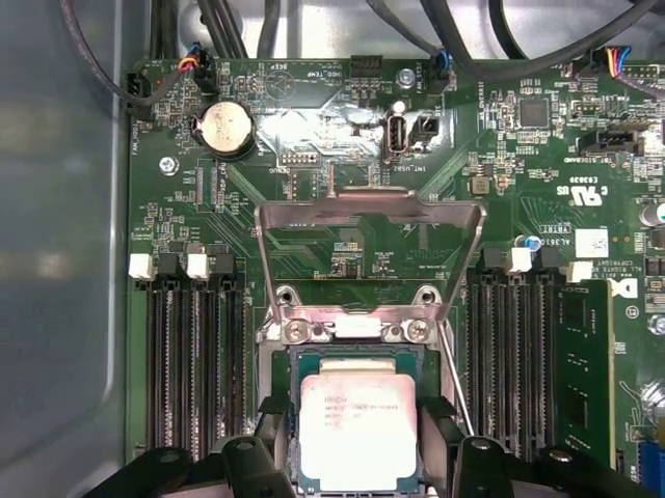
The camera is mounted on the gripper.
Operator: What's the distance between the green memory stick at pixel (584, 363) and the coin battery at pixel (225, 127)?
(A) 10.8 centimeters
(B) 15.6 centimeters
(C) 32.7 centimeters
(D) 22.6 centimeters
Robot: B
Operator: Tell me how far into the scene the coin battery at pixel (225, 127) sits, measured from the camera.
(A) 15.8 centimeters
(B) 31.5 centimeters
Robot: A
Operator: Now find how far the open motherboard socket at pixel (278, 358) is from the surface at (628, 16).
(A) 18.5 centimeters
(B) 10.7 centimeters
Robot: A
